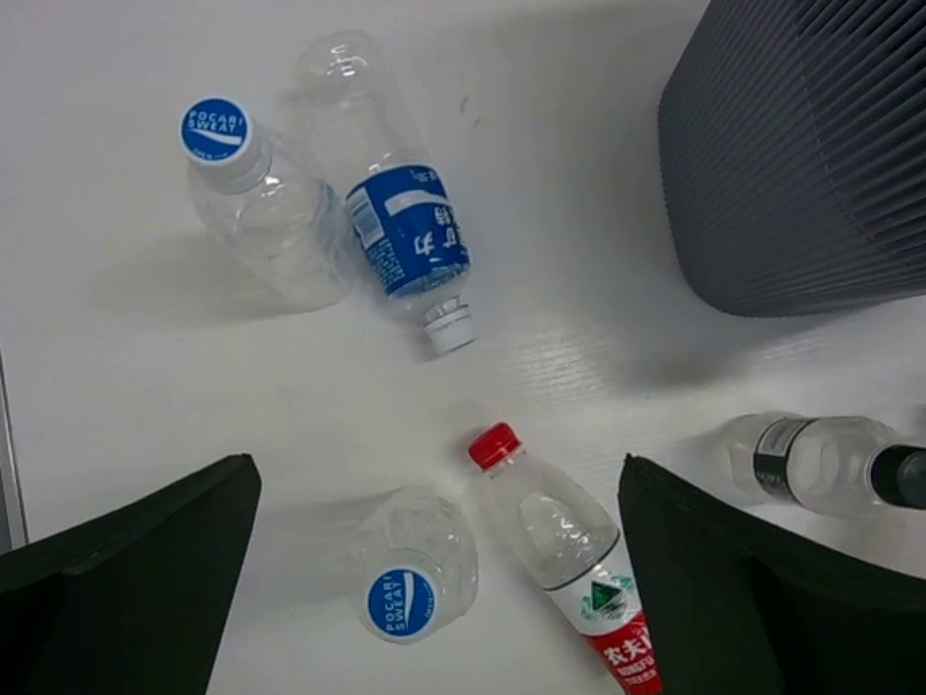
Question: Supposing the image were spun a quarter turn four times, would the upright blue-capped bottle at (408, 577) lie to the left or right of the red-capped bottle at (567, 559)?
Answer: left

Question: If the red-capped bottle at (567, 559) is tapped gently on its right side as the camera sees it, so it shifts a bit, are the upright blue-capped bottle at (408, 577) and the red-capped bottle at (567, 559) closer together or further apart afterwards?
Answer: closer together

